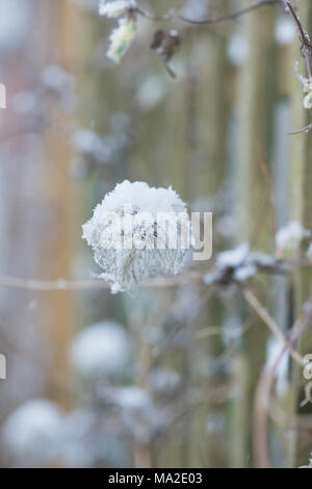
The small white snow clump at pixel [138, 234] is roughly 5 cm across.
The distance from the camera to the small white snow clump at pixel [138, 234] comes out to 39 cm.
